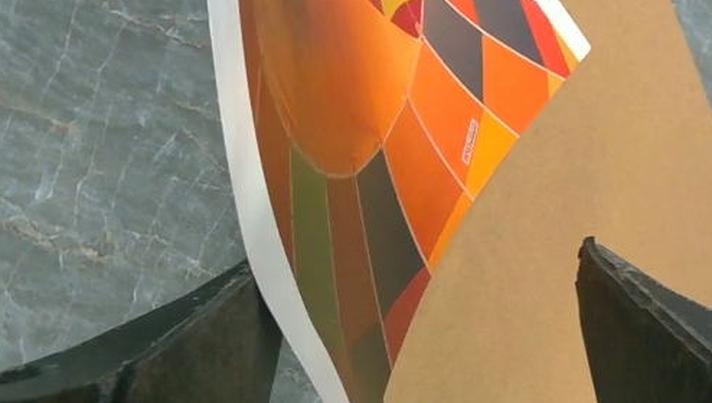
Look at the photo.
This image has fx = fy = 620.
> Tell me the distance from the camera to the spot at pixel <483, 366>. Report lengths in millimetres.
around 287 millimetres
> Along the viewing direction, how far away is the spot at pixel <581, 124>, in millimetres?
around 347 millimetres
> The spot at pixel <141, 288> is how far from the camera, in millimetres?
around 231 millimetres
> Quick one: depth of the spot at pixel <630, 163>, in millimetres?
around 362 millimetres
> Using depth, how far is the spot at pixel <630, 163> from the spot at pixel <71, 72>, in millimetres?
around 297 millimetres
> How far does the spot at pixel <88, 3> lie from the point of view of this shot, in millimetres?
around 238 millimetres
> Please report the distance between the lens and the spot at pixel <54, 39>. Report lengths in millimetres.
around 231 millimetres
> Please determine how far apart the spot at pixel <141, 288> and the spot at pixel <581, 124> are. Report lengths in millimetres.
around 247 millimetres
